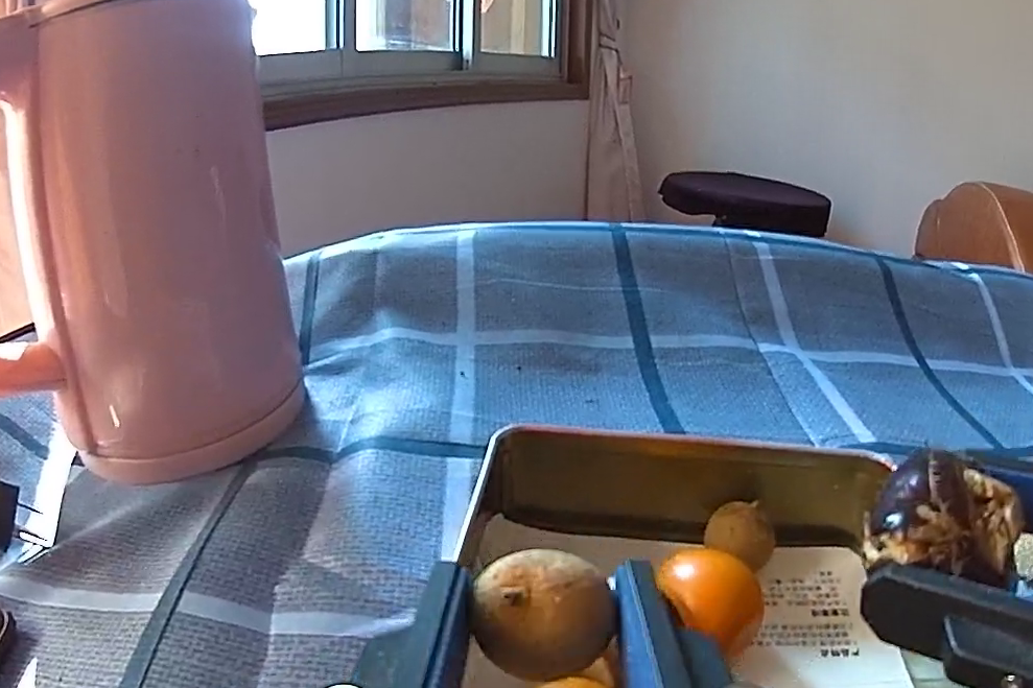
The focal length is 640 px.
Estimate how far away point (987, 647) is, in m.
0.090
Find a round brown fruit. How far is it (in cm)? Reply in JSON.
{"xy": [544, 611], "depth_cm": 10.9}
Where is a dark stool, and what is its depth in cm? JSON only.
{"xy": [742, 202], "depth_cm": 192.2}
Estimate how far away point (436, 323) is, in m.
0.379
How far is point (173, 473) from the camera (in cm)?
26.5
